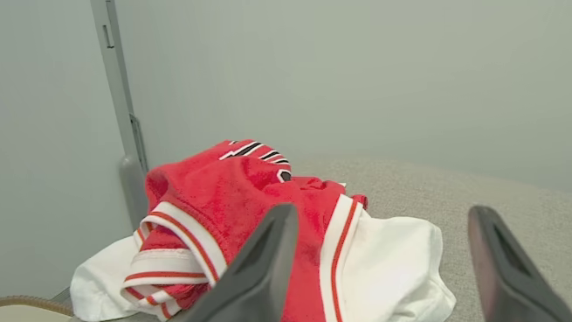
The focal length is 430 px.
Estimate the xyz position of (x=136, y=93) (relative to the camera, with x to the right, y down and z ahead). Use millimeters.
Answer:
(-329, -151, 1054)

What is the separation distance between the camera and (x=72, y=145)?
72.3cm

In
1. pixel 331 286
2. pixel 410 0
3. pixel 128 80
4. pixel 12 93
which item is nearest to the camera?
pixel 331 286

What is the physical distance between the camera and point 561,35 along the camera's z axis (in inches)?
25.04

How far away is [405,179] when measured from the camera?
460 millimetres

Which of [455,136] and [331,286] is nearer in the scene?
[331,286]

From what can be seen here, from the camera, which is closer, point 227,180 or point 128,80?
point 227,180

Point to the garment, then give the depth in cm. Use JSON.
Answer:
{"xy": [310, 256], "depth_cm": 25.0}

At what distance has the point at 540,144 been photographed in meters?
0.71

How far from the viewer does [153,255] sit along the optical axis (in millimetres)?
290

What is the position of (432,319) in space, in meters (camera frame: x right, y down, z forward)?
(0.094, 0.102, 0.256)

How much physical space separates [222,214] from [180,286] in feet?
0.18

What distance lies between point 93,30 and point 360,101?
451 millimetres

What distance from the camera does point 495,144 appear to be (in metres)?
0.74

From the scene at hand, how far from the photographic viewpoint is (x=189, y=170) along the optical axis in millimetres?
312

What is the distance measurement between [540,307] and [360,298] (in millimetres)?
195

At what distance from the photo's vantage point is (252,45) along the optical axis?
2.901 feet

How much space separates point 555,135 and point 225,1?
0.67 m
